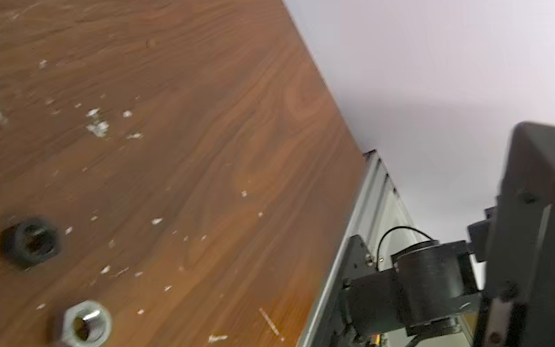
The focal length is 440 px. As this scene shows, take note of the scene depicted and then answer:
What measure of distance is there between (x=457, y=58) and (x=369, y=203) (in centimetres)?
22.9

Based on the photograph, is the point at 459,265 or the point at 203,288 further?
the point at 459,265

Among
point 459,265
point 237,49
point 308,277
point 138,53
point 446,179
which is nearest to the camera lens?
point 138,53

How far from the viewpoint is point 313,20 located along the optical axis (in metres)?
0.636

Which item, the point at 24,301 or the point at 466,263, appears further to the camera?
the point at 466,263

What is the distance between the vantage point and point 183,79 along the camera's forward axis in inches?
15.98

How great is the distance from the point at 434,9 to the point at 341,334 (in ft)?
1.322

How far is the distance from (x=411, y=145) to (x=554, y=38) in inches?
9.80

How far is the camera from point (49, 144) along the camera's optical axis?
0.299 meters

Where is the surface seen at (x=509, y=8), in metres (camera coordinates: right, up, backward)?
(0.300, 0.203, -0.526)

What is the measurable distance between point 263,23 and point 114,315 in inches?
14.35

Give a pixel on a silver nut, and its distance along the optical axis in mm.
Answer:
(82,328), 274 mm

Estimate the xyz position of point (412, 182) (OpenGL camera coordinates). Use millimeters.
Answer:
(218, -16, -687)

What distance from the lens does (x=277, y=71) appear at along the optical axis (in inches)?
21.32

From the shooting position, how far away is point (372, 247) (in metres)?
0.583

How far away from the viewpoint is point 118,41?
0.366 metres

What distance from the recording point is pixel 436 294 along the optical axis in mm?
401

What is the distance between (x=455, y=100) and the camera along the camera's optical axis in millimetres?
604
